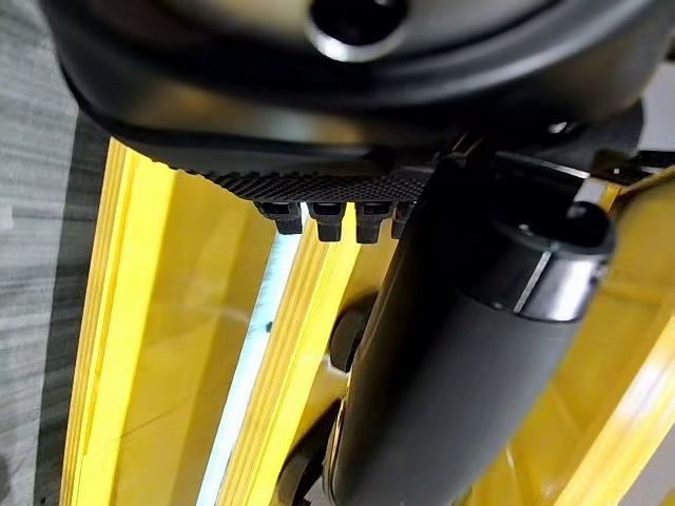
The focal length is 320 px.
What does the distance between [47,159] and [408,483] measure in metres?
0.781

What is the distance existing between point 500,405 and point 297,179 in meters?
0.073

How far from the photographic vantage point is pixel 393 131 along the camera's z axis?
60mm

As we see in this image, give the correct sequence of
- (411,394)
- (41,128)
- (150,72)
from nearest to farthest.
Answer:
(150,72) → (411,394) → (41,128)

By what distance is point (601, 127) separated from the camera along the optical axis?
5.4cm

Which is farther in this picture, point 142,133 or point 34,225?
point 34,225

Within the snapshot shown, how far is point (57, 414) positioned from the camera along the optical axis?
714mm

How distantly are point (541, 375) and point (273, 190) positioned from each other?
0.081 m

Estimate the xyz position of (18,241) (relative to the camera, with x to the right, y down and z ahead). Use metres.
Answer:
(-0.588, -0.051, 0.570)

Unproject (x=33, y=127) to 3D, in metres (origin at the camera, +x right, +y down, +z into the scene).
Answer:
(-0.549, -0.249, 0.553)

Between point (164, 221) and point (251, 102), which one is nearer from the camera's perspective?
point (251, 102)

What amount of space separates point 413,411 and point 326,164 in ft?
0.212

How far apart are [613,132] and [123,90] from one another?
0.265 ft

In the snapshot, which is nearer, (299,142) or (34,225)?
(299,142)

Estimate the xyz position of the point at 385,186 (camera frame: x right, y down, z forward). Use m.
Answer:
(0.009, -0.022, 0.086)

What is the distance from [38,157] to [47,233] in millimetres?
136

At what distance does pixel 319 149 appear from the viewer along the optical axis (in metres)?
0.065

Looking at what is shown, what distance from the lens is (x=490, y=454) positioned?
0.084 m

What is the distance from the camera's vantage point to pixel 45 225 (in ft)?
1.952

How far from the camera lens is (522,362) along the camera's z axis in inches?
2.73

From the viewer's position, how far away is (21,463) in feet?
2.245

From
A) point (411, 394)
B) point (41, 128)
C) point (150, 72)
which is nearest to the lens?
point (150, 72)

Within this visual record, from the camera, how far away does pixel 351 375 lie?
100 mm
